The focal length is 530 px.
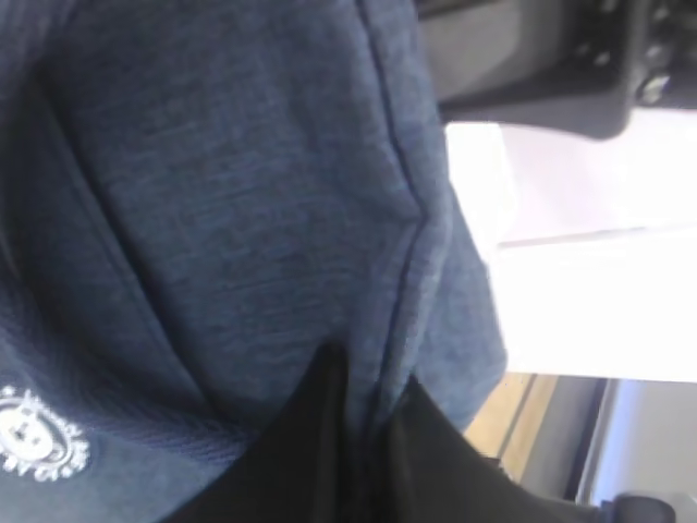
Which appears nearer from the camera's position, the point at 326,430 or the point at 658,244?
the point at 326,430

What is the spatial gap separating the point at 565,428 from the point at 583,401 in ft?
0.620

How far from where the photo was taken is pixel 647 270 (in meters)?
0.901

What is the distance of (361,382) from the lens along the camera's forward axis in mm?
102

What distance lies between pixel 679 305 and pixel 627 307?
0.084 metres

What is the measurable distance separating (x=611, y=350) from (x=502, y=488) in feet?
3.717

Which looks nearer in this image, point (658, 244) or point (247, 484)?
point (247, 484)

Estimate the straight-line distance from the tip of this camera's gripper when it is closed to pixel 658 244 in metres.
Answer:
0.883

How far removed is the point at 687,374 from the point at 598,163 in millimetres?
502

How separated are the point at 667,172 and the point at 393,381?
0.811 metres

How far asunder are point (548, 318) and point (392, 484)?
111.7cm

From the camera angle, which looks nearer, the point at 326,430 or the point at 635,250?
the point at 326,430

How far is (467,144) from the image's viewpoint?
1.964 feet

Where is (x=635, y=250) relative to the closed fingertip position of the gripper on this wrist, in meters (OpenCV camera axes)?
(0.468, -0.025, 0.768)

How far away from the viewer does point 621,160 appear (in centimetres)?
78.6

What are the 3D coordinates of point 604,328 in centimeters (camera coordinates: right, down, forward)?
(49.4, 16.4, 104.2)

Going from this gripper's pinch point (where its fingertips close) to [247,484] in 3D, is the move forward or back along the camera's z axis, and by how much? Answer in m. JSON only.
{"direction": "back", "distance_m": 0.051}

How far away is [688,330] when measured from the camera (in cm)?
94.2

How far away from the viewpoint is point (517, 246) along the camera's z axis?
1001 millimetres

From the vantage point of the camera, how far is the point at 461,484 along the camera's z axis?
6.9 centimetres

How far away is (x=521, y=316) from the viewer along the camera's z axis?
113.9cm

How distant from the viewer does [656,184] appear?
78.8 cm

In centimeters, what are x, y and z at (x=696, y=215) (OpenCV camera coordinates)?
(50.7, -4.1, 78.9)

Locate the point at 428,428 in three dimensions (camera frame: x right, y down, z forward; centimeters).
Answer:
(1.2, 2.9, 8.3)
